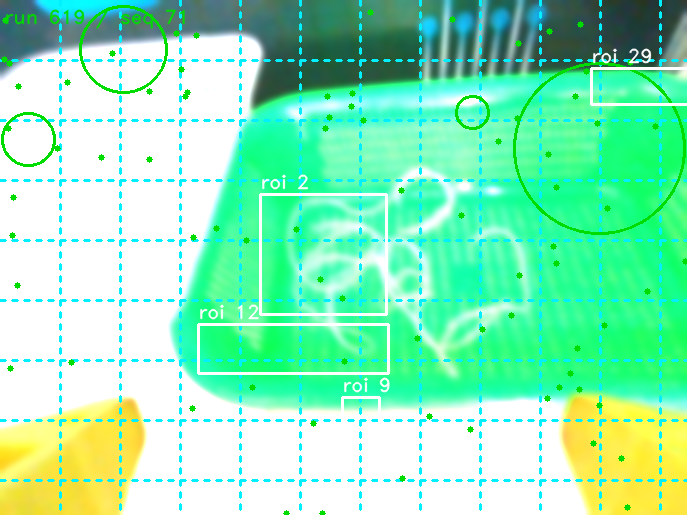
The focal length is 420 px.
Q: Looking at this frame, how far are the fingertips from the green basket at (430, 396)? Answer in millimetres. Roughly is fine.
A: Around 108 mm
